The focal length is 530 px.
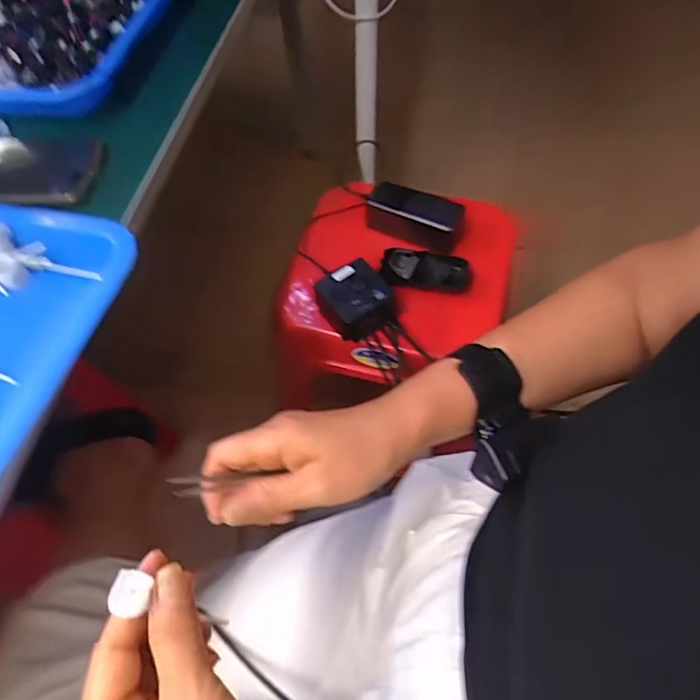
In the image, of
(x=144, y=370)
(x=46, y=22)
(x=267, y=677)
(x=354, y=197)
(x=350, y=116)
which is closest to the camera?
(x=267, y=677)

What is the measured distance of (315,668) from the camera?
40.1cm

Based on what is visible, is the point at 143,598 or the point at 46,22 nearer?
the point at 143,598

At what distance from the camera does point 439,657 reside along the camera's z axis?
341 millimetres

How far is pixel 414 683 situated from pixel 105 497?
0.410 meters

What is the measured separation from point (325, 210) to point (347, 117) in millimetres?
739

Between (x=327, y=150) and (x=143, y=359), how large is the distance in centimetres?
75.0

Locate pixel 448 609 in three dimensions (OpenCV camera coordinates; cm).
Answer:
(6.7, 17.6, 35.8)

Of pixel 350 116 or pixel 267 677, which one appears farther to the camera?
pixel 350 116

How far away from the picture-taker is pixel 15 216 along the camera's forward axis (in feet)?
1.210

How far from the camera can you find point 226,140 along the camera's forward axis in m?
1.353

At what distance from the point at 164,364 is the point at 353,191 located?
0.633 meters

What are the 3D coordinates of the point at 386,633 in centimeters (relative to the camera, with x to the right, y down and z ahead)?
(2.6, 20.3, 37.7)

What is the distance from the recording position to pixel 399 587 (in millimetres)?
387

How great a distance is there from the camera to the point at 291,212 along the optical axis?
5.250ft

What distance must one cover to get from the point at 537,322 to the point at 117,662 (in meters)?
0.318

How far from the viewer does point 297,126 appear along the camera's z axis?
1348mm

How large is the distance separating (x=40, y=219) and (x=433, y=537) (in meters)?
0.368

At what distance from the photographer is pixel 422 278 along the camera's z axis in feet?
2.189

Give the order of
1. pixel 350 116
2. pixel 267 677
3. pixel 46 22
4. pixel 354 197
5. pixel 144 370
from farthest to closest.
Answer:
pixel 350 116
pixel 144 370
pixel 354 197
pixel 46 22
pixel 267 677

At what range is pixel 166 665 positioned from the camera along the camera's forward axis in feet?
0.733

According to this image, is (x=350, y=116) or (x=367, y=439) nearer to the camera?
(x=367, y=439)

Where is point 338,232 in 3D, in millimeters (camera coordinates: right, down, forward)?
(-16, -171, 768)
